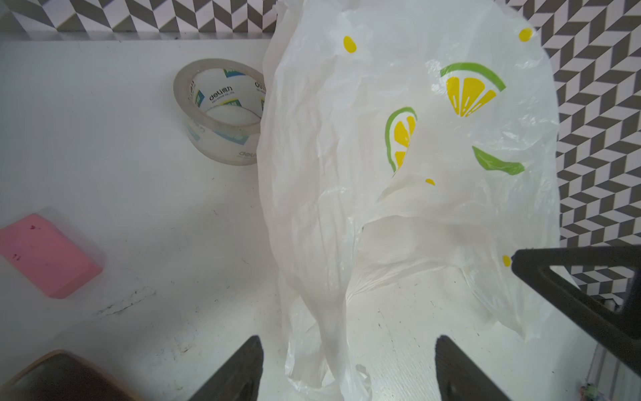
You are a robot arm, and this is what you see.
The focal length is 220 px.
- From the camera's view, if a tape measure were pulled out from the grey tape roll to reach the gripper, which way would it extend, left or right? Return JSON.
- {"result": "right"}
- Does the grey tape roll come before or after the image centre in a left-to-right scan? Return JSON.
- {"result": "before"}
